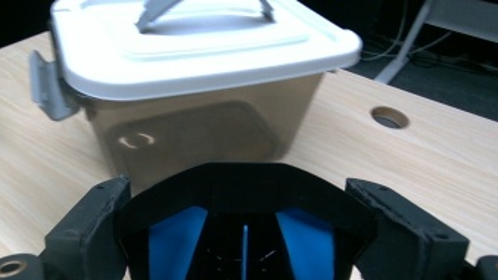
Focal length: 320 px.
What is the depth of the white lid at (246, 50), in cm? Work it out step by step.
Actual size: about 23.4 cm
Edge pixels: (58, 50), (358, 50)
Size in the image = 358 - 58 = 300 px
Distance = focal length * actual size / size in the image = 320 * 23.4 / 300 = 25.0 cm
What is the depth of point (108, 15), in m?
0.268
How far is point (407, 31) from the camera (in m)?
1.867
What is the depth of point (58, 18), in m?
0.256
